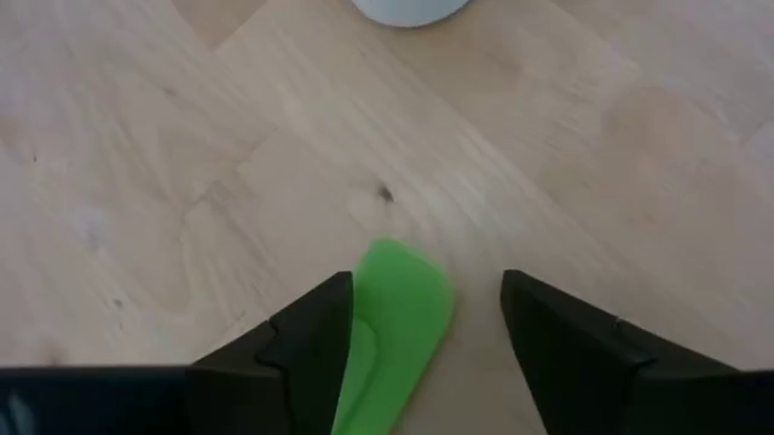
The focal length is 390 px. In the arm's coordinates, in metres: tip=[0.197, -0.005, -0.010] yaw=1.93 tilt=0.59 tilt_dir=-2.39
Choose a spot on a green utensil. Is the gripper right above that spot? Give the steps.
Green utensil: at (393, 320)
Where the gripper would land: (428, 286)
Error right in the image ≈ -0.010 m
Error up in the image ≈ -0.010 m
Image right, in the arm's axes = (cos(yaw), sin(yaw)) = (cos(1.93), sin(1.93)) = (-0.352, 0.936)
Image up, in the arm's axes = (-sin(yaw), cos(yaw)) = (-0.936, -0.352)
Move = error right · image right + error up · image up = -0.010 · (-0.352, 0.936) + (-0.010) · (-0.936, -0.352) = (0.013, -0.006) m
Target = tip + move = (0.197, -0.005) + (0.013, -0.006) = (0.210, -0.011) m
Distance to move = √(0.013² + (-0.006)²) = 0.014 m
Lined up (within 0.02 m)? 0.014 < 0.02, so yes
